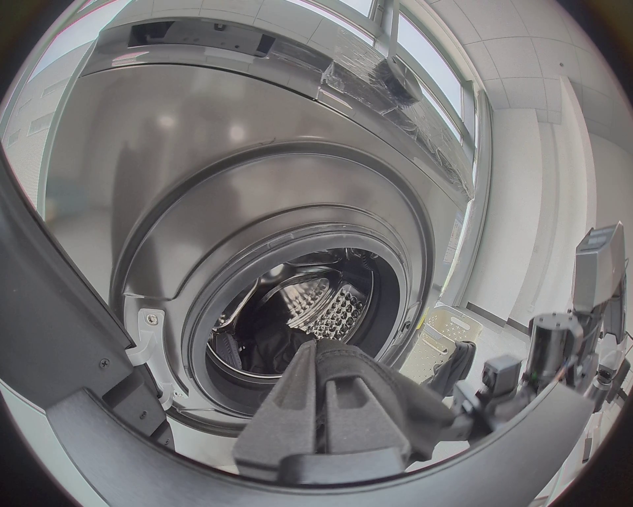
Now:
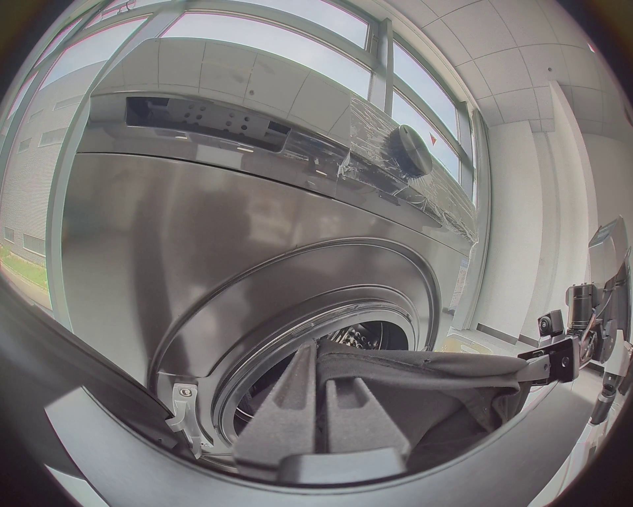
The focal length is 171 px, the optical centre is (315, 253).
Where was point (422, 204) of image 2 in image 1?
[413, 132]
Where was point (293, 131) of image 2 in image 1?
[278, 40]
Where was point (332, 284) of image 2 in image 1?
[315, 195]
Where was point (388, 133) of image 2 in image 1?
[376, 61]
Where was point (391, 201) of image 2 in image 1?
[378, 120]
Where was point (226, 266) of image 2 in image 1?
[200, 156]
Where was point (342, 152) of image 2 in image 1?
[326, 63]
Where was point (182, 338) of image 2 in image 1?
[148, 243]
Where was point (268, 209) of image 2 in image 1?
[249, 102]
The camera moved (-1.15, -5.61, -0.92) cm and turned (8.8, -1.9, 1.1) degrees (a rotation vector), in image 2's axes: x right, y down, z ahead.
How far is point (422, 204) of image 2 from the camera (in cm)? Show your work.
Match in image 1: (413, 132)
Lens distortion: too large to triangulate
Estimated depth ≈ 17.7 cm
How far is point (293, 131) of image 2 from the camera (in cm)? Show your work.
Match in image 1: (278, 40)
Lens distortion: too large to triangulate
Estimated depth ≈ 10.3 cm
